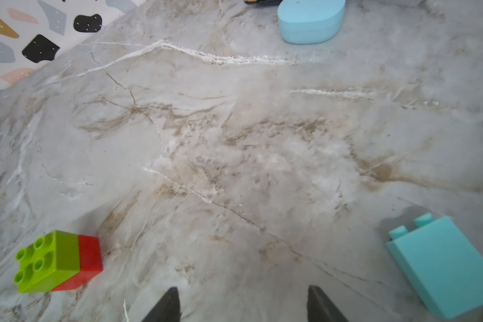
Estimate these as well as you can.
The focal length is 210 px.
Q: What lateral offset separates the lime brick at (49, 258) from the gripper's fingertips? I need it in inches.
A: left by 5.7 in
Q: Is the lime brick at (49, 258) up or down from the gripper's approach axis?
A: down
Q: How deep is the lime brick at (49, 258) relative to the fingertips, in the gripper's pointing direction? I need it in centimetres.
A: ~4.9 cm
